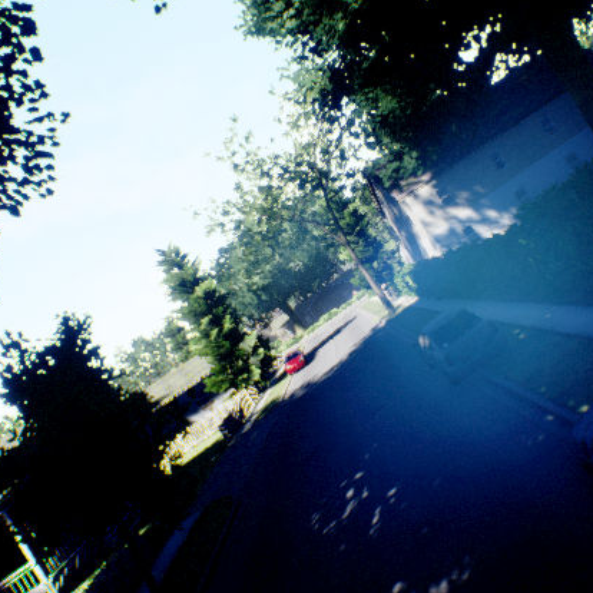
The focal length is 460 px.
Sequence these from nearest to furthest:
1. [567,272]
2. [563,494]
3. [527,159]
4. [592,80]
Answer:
[563,494] < [567,272] < [592,80] < [527,159]

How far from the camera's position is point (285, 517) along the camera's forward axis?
42.3 ft

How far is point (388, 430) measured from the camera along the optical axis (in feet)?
44.3

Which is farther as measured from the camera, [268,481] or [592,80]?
[592,80]

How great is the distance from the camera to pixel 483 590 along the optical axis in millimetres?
6075

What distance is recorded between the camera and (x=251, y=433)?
1096 inches

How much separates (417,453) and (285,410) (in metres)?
17.1

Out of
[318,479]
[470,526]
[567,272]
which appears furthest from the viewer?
[318,479]

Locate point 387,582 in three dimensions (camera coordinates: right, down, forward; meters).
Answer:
(1.48, 4.45, 7.59)

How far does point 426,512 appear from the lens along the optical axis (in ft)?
28.0

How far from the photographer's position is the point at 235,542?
13.8 metres

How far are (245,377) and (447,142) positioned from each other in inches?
1041

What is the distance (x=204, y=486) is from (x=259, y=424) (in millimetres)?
5879

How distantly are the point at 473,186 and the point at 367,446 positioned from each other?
2588 centimetres

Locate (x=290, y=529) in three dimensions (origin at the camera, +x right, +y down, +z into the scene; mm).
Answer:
(-79, 5665, 12025)

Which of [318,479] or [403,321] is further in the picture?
[403,321]

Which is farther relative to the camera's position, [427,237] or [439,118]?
[427,237]

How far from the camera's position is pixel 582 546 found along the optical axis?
219 inches

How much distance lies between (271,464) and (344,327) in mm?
33577

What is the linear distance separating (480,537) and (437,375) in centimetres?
830

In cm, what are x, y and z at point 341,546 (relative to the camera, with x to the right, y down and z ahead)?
(95, 488, 955)

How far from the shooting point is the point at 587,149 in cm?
3232

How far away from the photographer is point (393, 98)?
978 inches
